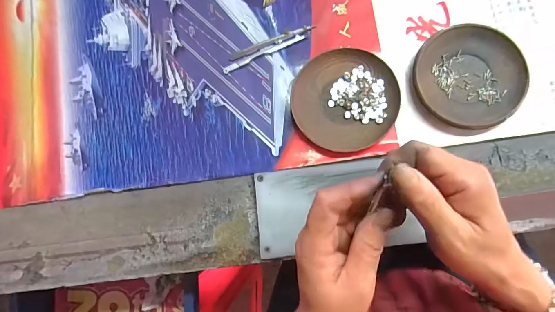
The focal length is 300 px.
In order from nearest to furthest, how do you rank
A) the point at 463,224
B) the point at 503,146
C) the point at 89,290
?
the point at 463,224, the point at 503,146, the point at 89,290

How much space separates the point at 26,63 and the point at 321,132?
0.387 m

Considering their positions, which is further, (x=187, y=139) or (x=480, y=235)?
(x=187, y=139)

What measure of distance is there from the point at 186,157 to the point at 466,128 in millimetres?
315

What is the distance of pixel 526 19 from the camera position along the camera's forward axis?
33.4 cm

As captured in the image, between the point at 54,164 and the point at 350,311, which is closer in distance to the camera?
the point at 350,311

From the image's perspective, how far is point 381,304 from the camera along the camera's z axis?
28.9 centimetres

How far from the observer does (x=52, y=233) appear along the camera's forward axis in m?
0.356

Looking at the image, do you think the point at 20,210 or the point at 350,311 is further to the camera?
the point at 20,210

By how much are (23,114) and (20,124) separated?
0.013 metres

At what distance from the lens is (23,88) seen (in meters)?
0.377

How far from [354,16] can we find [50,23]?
1.284ft

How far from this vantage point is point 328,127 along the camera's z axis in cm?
33.3

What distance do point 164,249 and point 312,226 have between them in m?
0.217

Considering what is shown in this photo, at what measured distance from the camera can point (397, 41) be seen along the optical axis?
0.345 meters

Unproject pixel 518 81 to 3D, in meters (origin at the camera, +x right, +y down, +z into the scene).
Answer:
(0.257, -0.080, 0.314)

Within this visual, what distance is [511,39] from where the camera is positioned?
32.3 centimetres

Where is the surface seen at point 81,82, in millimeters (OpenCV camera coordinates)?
(-249, -93, 375)

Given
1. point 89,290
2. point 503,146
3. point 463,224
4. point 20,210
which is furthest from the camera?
point 89,290

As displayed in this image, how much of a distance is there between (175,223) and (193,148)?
0.295ft

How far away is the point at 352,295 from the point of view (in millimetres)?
200

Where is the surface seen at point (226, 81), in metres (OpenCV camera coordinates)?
(-0.062, -0.091, 0.358)

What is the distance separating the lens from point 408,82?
0.339 meters
